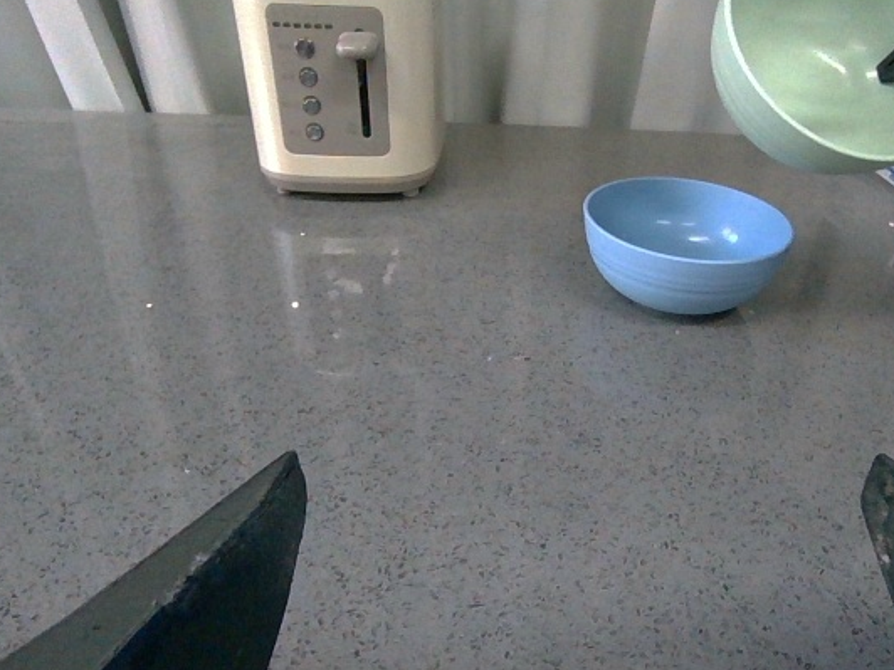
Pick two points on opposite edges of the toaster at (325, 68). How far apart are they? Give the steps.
Actual size ≈ 14.6 cm
Edges: (243, 71), (438, 65)
Apparent size = sqrt((438 - 243)^2 + (71 - 65)^2) = 195 px
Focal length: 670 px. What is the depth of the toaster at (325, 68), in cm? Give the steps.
Distance = focal length * actual size / apparent size = 670 * 14.6 / 195 = 50.2 cm
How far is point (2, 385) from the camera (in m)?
0.347
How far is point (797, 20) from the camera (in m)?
0.391
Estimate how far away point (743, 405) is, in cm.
35.7
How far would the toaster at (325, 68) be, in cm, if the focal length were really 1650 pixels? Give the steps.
Distance = focal length * actual size / apparent size = 1650 * 14.6 / 195 = 123.5 cm
